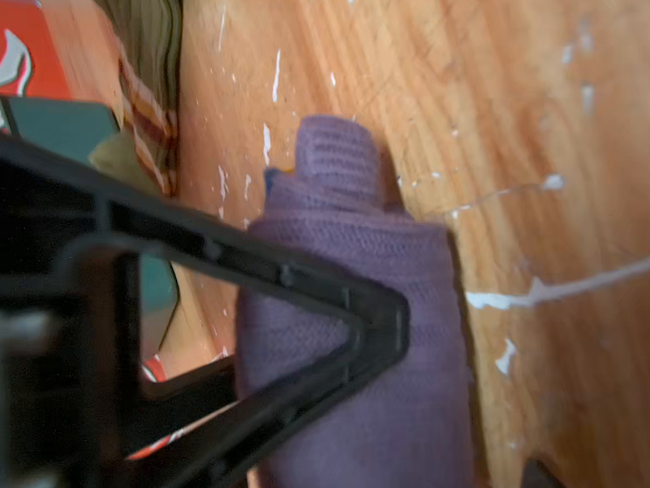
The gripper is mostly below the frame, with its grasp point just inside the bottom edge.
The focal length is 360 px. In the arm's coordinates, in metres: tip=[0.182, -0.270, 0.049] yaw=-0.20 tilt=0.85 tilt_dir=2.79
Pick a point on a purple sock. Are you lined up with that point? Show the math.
Purple sock: at (359, 409)
Where the gripper would land if lowered straight down: (376, 481)
Error right in the picture: about -0.003 m
Error up in the picture: about 0.023 m
Picture right, in the arm's axes = (cos(yaw), sin(yaw)) = (cos(-0.20), sin(-0.20)) = (0.980, -0.199)
Picture up, in the arm's axes = (-sin(yaw), cos(yaw)) = (0.199, 0.980)
Move = error right * picture right + error up * picture up = -0.003 * (0.980, -0.199) + 0.023 * (0.199, 0.980) = (0.002, 0.023) m
Goal = tip + move = (0.182, -0.270) + (0.002, 0.023) = (0.184, -0.247) m
Length of the move = sqrt(0.002^2 + 0.023^2) = 0.023 m
Lined up (within 0.02 m)? 0.023 >= 0.02, so no
